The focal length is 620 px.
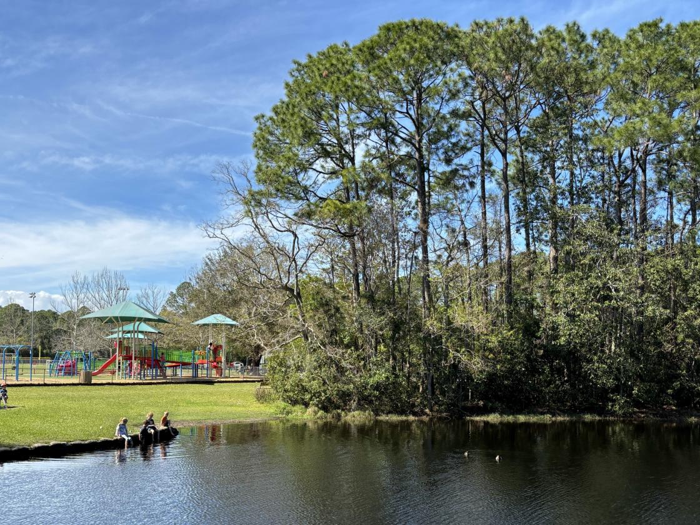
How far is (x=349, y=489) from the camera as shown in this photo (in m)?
13.4

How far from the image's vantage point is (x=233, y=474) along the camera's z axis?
14.4 metres

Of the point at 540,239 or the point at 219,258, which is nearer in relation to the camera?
the point at 540,239

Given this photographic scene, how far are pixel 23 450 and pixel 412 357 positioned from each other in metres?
15.3

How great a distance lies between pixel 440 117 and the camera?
96.1 feet

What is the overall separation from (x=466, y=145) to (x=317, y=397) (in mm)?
14703

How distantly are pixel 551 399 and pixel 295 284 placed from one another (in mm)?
12550

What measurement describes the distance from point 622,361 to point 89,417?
69.7 feet

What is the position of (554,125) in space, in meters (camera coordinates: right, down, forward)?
(10.10, -6.79, 30.89)

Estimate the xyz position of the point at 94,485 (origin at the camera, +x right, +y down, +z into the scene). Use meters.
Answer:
(-5.24, 4.59, 12.77)

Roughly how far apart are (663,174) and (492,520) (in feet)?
86.1

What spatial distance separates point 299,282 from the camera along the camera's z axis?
28709 millimetres

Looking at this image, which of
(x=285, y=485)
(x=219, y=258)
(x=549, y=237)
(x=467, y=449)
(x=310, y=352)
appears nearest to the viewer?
(x=285, y=485)

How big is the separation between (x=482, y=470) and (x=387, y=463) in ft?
7.97

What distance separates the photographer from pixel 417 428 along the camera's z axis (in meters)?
23.2

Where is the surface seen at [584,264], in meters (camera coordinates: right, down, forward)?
(10.66, 0.10, 28.36)

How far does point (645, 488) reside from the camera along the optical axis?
46.3 feet

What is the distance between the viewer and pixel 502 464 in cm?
1660

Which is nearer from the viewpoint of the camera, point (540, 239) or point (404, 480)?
point (404, 480)

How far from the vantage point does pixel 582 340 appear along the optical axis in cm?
2699

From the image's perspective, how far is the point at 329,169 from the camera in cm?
2848

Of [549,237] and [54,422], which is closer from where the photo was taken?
[54,422]

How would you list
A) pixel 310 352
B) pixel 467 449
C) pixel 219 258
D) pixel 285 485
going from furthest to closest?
pixel 219 258
pixel 310 352
pixel 467 449
pixel 285 485
